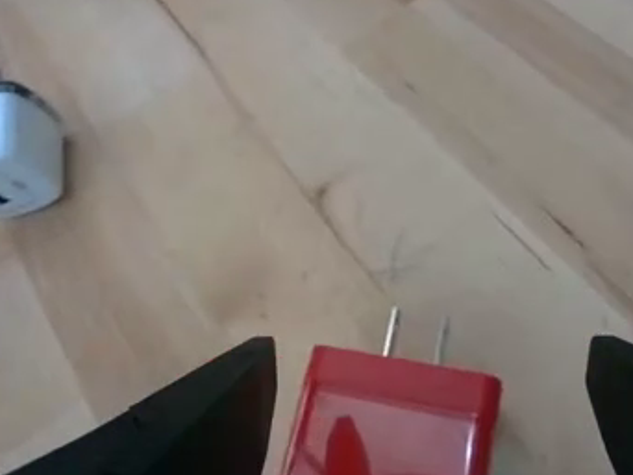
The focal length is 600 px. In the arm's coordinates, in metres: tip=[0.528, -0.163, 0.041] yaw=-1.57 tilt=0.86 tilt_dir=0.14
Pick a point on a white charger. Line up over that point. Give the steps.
White charger: at (2, 150)
Where the gripper would land: (446, 395)
Error right in the image ≈ -0.136 m
Error up in the image ≈ 0.083 m
Image right, in the arm's axes = (cos(yaw), sin(yaw)) = (cos(-1.57), sin(-1.57)) = (0.001, -1.000)
Image up, in the arm's axes = (-sin(yaw), cos(yaw)) = (1.000, 0.001)
Move = error right × image right + error up × image up = -0.136 × (0.001, -1.000) + 0.083 × (1.000, 0.001) = (0.083, 0.136) m
Target = tip + move = (0.528, -0.163) + (0.083, 0.136) = (0.611, -0.027) m
Length of the move = √(0.083² + 0.136²) = 0.159 m
Lined up before the move (within 0.02 m)? 0.159 ≥ 0.02, so no
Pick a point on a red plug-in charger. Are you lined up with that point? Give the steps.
Red plug-in charger: at (376, 468)
Where the gripper would land: (446, 395)
Error right in the image ≈ -0.015 m
Error up in the image ≈ -0.015 m
Image right, in the arm's axes = (cos(yaw), sin(yaw)) = (cos(-1.57), sin(-1.57)) = (0.001, -1.000)
Image up, in the arm's axes = (-sin(yaw), cos(yaw)) = (1.000, 0.001)
Move = error right × image right + error up × image up = -0.015 × (0.001, -1.000) + (-0.015) × (1.000, 0.001) = (-0.015, 0.015) m
Target = tip + move = (0.528, -0.163) + (-0.015, 0.015) = (0.513, -0.148) m
Length of the move = √((-0.015)² + 0.015²) = 0.021 m
Lined up (within 0.02 m)? 0.021 ≥ 0.02, so no
